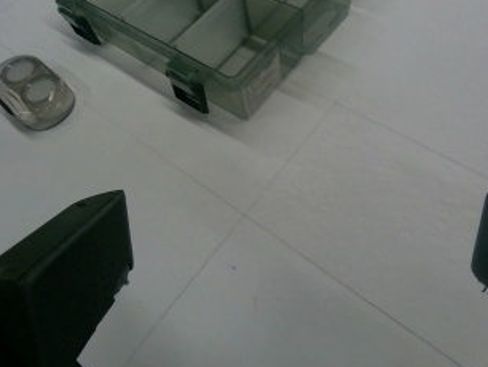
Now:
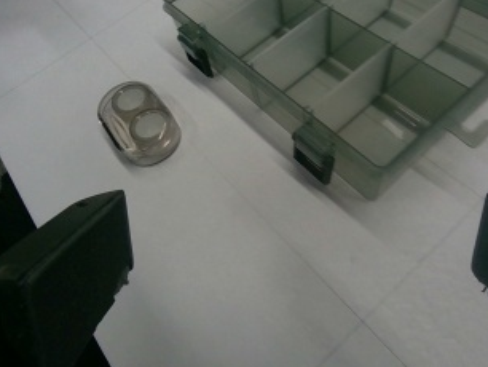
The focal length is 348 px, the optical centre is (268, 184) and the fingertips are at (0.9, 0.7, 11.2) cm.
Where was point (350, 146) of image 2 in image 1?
[210, 68]
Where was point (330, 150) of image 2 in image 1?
[199, 78]
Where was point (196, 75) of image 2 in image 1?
[86, 46]
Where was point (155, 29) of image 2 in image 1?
[43, 12]
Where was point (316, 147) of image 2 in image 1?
[183, 76]
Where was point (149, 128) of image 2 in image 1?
[39, 93]
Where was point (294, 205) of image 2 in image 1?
[181, 136]
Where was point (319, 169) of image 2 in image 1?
[196, 100]
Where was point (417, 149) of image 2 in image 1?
[263, 62]
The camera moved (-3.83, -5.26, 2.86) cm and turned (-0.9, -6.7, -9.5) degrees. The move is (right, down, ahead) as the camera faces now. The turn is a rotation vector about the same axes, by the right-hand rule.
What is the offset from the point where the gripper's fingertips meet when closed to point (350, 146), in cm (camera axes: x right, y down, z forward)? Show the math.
Match in image 1: (210, 68)
Lens distortion: small
Without the rotation = (210, 68) rotated by (0.9, 6.7, 9.5) degrees = (271, 58)
Parallax in y = 58 - 146 = -88 px
Pixels from centre = 58 - 184 = -126 px
Depth = (focal length * move down - pixels from centre * move ahead) / parallax = (348 * (-5.26) - (-126) * 2.86) / (-88) = (-1830.48 - (-360.36)) / (-88) = -1470.12 / (-88) = 16.7 cm
Right of the camera = (x - centre x) * depth / focal length = (350 - 268) * 16.7 / 348 = 3.9 cm
Down from the camera = (y - centre y) * depth / focal length = (146 - 184) * 16.7 / 348 = -1.8 cm
Offset = (right, down, depth) - fingertips = (3.9, -1.8, 16.7) - (0.9, 0.7, 11.2) = (3.0, -2.5, 5.5) cm
Between the fingers? no
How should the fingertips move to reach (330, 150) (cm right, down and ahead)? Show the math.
Match in image 1: (199, 78)
Lens distortion: small
Without the rotation = (199, 78) rotated by (0.9, 6.7, 9.5) degrees = (259, 67)
Parallax in y = 67 - 150 = -83 px
Pixels from centre = 67 - 184 = -117 px
Depth = (focal length * move down - pixels from centre * move ahead) / parallax = (348 * (-5.26) - (-117) * 2.86) / (-83) = (-1830.48 - (-334.62)) / (-83) = -1495.86 / (-83) = 18.0 cm
Right of the camera = (x - centre x) * depth / focal length = (330 - 268) * 18.0 / 348 = 3.2 cm
Down from the camera = (y - centre y) * depth / focal length = (150 - 184) * 18.0 / 348 = -1.8 cm
Offset = (right, down, depth) - fingertips = (3.2, -1.8, 18.0) - (0.9, 0.7, 11.2) = (2.3, -2.5, 6.8) cm
Between the fingers? no
